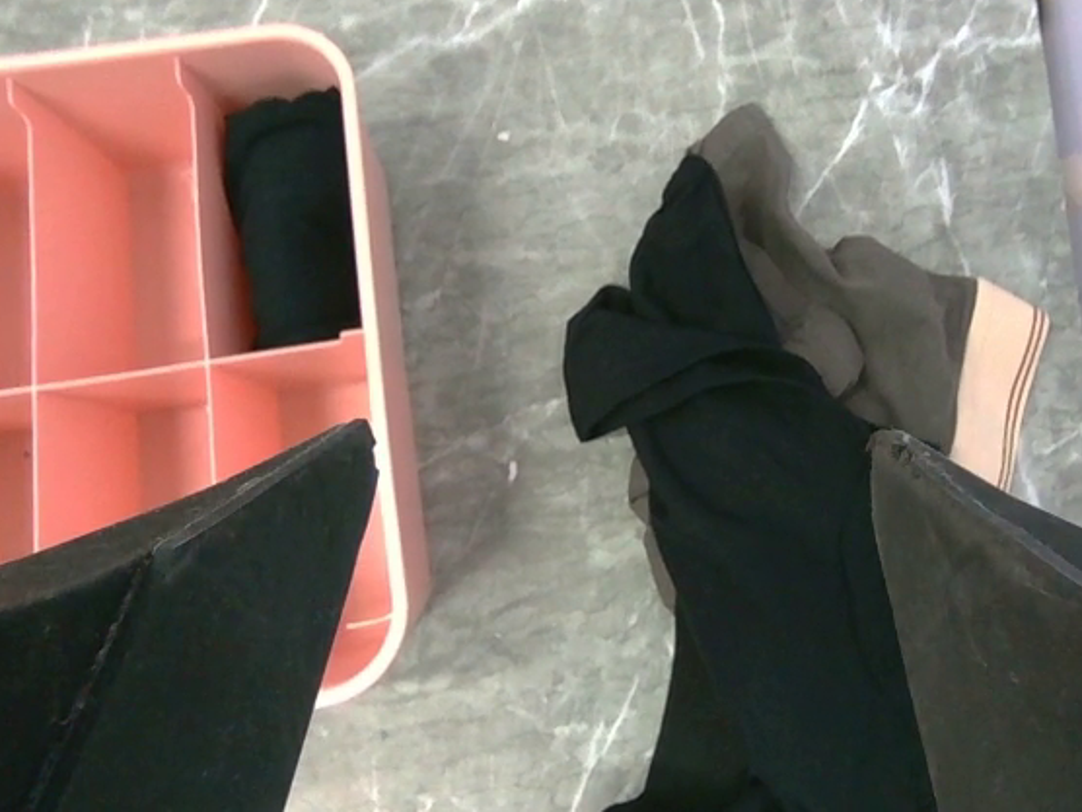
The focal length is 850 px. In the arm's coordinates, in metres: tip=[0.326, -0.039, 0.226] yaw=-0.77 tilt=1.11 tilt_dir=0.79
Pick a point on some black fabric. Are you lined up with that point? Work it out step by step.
Black fabric: at (287, 139)
Where the gripper would land if it went straight down: (622, 506)
Offset right in the image ≈ -0.129 m
Offset up in the image ≈ 0.134 m
Image right, in the arm's axes = (cos(yaw), sin(yaw)) = (cos(-0.77), sin(-0.77)) = (0.718, -0.696)
Image up, in the arm's axes = (-sin(yaw), cos(yaw)) = (0.696, 0.718)
Move = offset right * image right + offset up * image up = -0.129 * (0.718, -0.696) + 0.134 * (0.696, 0.718) = (0.001, 0.186) m
Target = tip + move = (0.326, -0.039) + (0.001, 0.186) = (0.327, 0.147) m
Distance to move = sqrt(0.001^2 + 0.186^2) = 0.186 m
Lined up (within 0.02 m)? 0.186 >= 0.02, so no
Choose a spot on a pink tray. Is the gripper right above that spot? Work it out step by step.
Pink tray: at (41, 388)
Where the gripper would land if it went straight down: (622, 506)
Offset right in the image ≈ -0.201 m
Offset up in the image ≈ 0.035 m
Image right, in the arm's axes = (cos(yaw), sin(yaw)) = (cos(-0.77), sin(-0.77)) = (0.718, -0.696)
Image up, in the arm's axes = (-sin(yaw), cos(yaw)) = (0.696, 0.718)
Move = offset right * image right + offset up * image up = -0.201 * (0.718, -0.696) + 0.035 * (0.696, 0.718) = (-0.120, 0.165) m
Target = tip + move = (0.326, -0.039) + (-0.120, 0.165) = (0.206, 0.126) m
Distance to move = sqrt((-0.120)^2 + 0.165^2) = 0.204 m
Lined up (within 0.02 m)? 0.204 >= 0.02, so no
